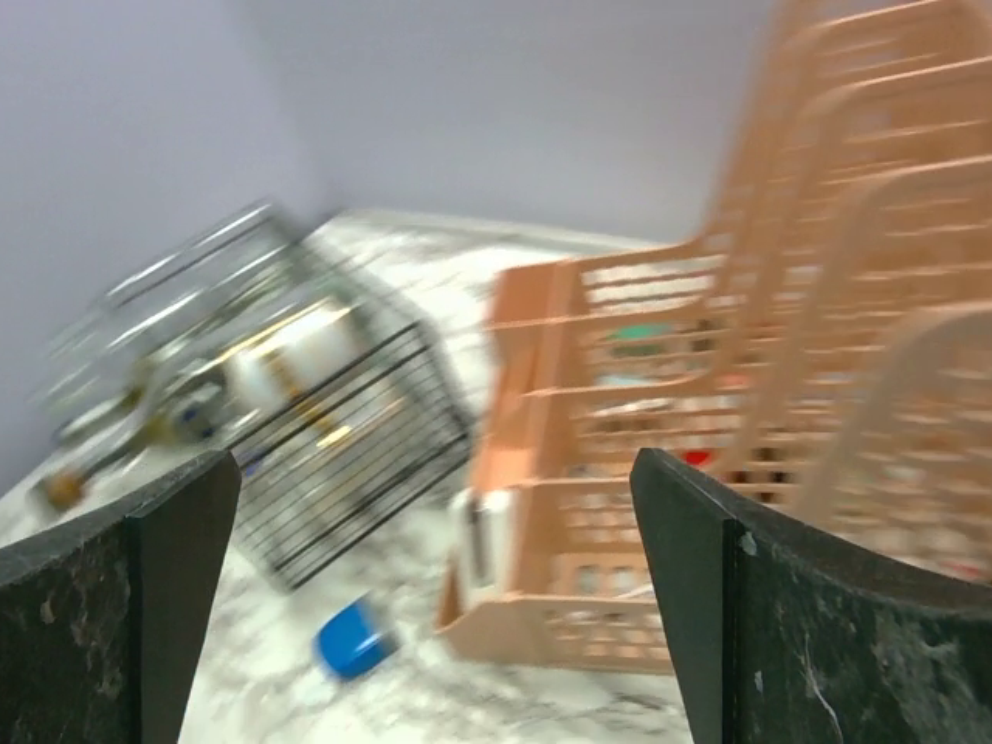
Q: What gripper opening do I need for the small blue block at pixel (354, 644) in centimeters?
A: 5 cm.
Q: How far does the small blue block at pixel (354, 644) lie from the point of view of this shot in centimeters?
A: 46 cm.
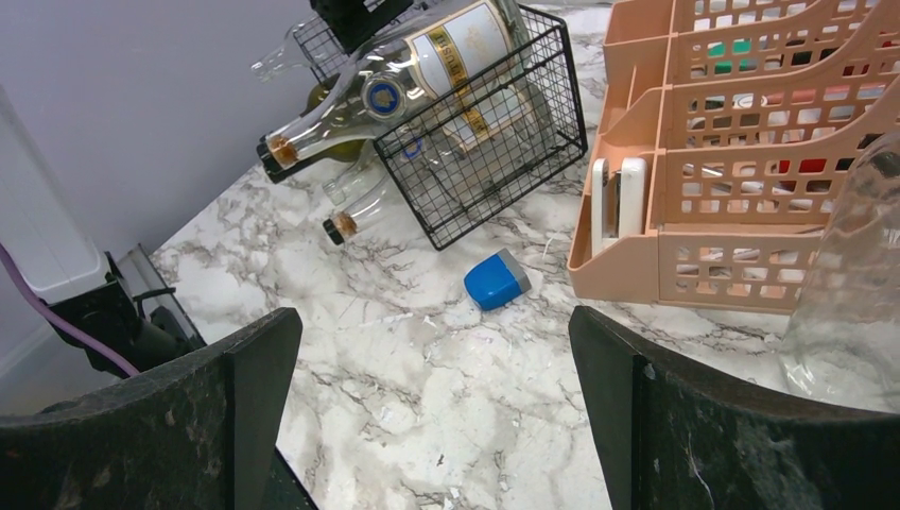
Q: How far does the peach organizer at pixel (751, 100) lie from the point of view of this shot in centimeters?
A: 39 cm.
